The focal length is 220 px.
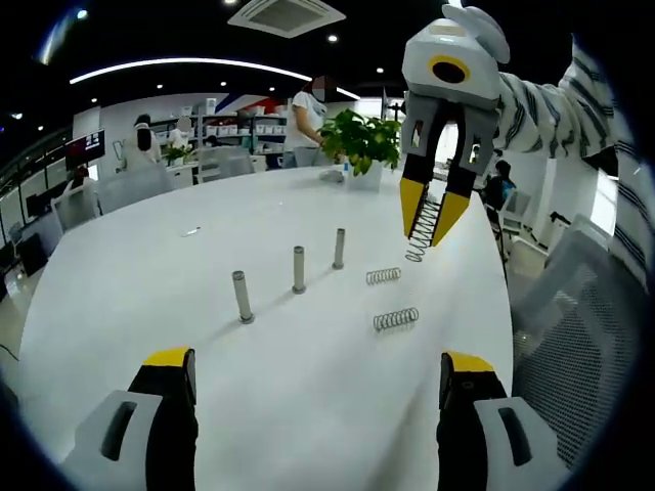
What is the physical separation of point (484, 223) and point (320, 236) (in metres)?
0.622

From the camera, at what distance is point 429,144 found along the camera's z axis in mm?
142

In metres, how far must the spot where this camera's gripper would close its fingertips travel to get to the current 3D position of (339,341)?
0.086

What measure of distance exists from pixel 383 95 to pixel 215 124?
498.3 centimetres

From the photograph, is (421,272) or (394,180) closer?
(421,272)

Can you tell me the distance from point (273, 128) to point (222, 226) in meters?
5.563

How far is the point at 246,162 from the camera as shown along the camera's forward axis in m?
2.329

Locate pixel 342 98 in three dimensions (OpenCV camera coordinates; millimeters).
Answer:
(593, -4420, 4976)

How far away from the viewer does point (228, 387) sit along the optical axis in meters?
0.141

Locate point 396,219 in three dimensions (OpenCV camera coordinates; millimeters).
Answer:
(194, -89, 531)

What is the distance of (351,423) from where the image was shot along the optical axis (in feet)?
0.399

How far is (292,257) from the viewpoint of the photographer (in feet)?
1.100

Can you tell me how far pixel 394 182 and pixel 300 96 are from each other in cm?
96.9

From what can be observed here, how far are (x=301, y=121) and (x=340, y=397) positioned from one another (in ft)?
5.170

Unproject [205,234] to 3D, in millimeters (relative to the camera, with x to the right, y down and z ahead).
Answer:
(-239, -39, 397)

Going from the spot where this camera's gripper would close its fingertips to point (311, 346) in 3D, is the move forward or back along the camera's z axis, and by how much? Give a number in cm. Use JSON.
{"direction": "forward", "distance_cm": 7.4}

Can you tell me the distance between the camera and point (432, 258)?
1.161ft

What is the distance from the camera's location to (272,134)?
4902mm

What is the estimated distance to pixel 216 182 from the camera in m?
0.947

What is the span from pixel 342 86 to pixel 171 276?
20.749 feet

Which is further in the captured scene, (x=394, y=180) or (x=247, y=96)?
(x=247, y=96)

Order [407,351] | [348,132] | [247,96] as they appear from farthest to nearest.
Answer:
[247,96]
[348,132]
[407,351]

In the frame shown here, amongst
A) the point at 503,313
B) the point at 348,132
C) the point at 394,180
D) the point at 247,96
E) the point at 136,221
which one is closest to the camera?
the point at 503,313

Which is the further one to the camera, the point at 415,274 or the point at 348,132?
the point at 348,132

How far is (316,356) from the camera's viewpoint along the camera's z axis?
7.06 inches

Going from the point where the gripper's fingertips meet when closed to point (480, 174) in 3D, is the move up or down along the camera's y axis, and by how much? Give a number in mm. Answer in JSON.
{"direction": "up", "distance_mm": 119}

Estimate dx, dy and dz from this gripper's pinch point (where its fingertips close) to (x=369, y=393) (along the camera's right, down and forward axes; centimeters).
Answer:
(3.6, 5.5, 3.0)
